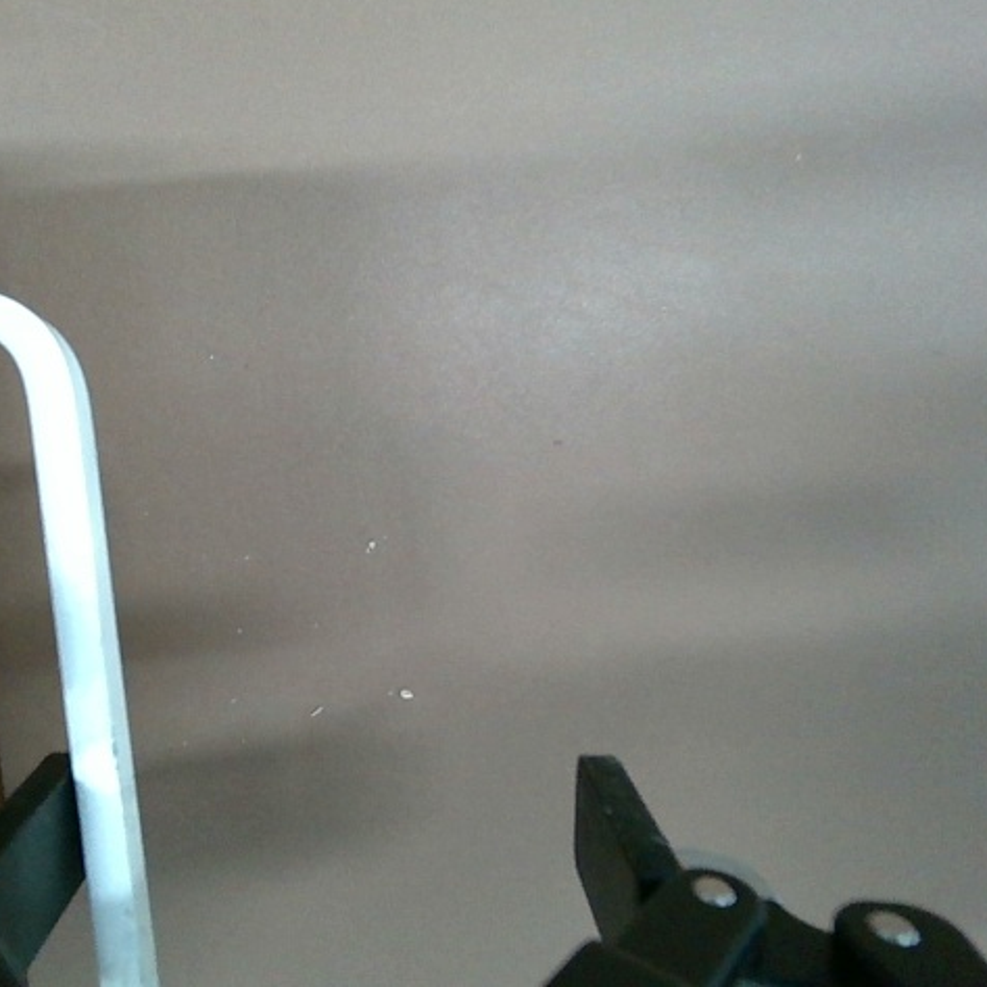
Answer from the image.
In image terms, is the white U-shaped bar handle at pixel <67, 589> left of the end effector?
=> yep
